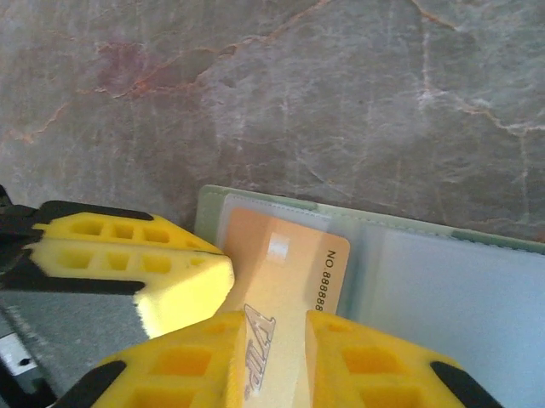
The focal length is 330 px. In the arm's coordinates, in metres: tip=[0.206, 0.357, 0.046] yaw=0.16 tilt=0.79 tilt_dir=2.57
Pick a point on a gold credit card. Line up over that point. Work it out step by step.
Gold credit card: pixel (281, 255)
Going straight down, the gripper lands at: (321, 306)
Offset right in the image ≈ -0.017 m
Offset up in the image ≈ 0.017 m
Image right, in the arm's axes = (cos(yaw), sin(yaw)) = (cos(0.16), sin(0.16)) = (0.987, 0.159)
Image up, in the arm's axes = (-sin(yaw), cos(yaw)) = (-0.159, 0.987)
Move = offset right × image right + offset up × image up = -0.017 × (0.987, 0.159) + 0.017 × (-0.159, 0.987) = (-0.019, 0.014) m
New position = tip + move = (0.206, 0.357) + (-0.019, 0.014) = (0.187, 0.371) m
Distance to move = √((-0.019)² + 0.014²) = 0.024 m
Already lined up (within 0.02 m)? 0.024 ≥ 0.02, so no
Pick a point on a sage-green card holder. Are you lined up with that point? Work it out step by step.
Sage-green card holder: pixel (443, 280)
Going straight down, the gripper lands at: (321, 306)
Offset right in the image ≈ 0.039 m
Offset up in the image ≈ 0.013 m
Image right, in the arm's axes = (cos(yaw), sin(yaw)) = (cos(0.16), sin(0.16)) = (0.987, 0.159)
Image up, in the arm's axes = (-sin(yaw), cos(yaw)) = (-0.159, 0.987)
Move = offset right × image right + offset up × image up = 0.039 × (0.987, 0.159) + 0.013 × (-0.159, 0.987) = (0.036, 0.019) m
New position = tip + move = (0.206, 0.357) + (0.036, 0.019) = (0.242, 0.376) m
Distance to move = √(0.036² + 0.019²) = 0.041 m
Lined up (within 0.02 m)? 0.041 ≥ 0.02, so no
